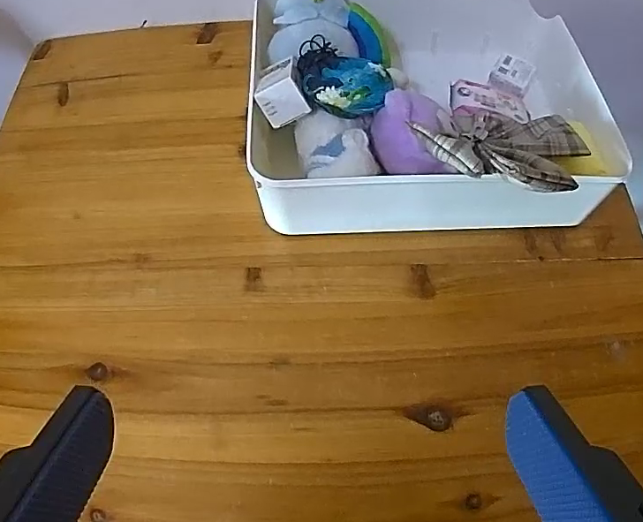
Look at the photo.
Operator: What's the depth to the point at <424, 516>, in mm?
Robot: Estimated at 338mm.
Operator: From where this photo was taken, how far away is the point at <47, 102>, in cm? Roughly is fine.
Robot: 49cm or so.
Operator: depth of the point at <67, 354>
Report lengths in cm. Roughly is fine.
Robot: Around 37cm.
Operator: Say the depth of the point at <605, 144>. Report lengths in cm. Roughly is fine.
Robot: Roughly 39cm from the viewpoint.
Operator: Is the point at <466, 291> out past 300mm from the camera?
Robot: Yes
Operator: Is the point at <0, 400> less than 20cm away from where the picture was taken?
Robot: No
